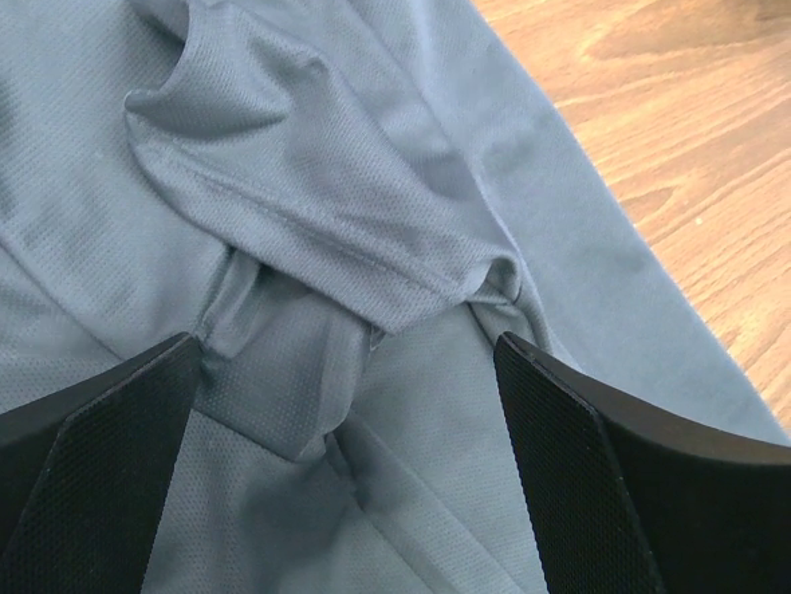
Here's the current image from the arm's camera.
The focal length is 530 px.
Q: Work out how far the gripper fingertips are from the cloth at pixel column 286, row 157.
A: 63 millimeters
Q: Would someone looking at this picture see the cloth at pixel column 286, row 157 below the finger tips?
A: no
